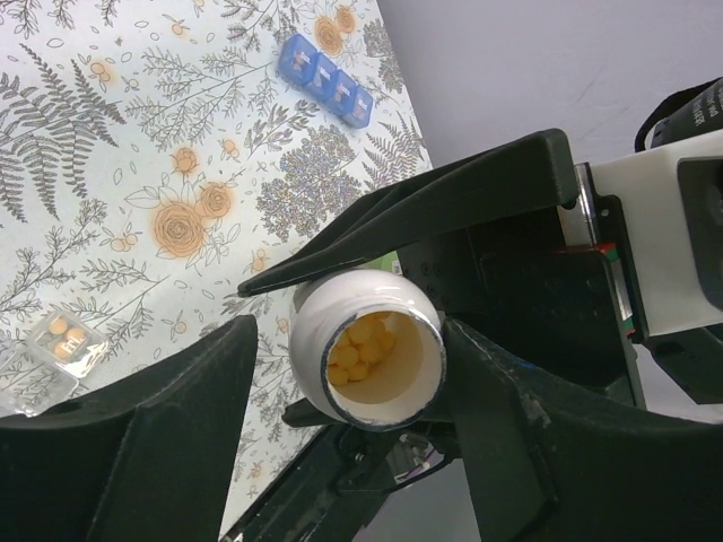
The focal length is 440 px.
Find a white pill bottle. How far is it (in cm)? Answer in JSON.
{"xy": [385, 401], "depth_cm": 12.4}
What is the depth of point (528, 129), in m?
0.554
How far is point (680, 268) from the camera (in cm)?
12.8
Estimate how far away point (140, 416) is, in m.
0.070
